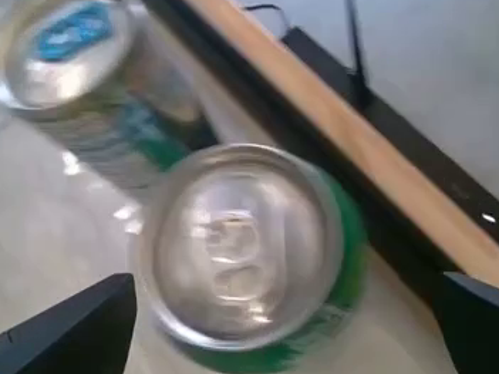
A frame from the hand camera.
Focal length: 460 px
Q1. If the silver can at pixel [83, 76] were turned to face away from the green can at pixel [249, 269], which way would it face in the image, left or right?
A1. left

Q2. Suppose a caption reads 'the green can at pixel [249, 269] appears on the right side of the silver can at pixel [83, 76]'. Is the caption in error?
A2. no

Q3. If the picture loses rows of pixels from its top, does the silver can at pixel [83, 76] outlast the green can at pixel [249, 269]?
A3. no

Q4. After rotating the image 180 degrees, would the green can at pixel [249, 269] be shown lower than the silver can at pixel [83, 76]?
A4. no

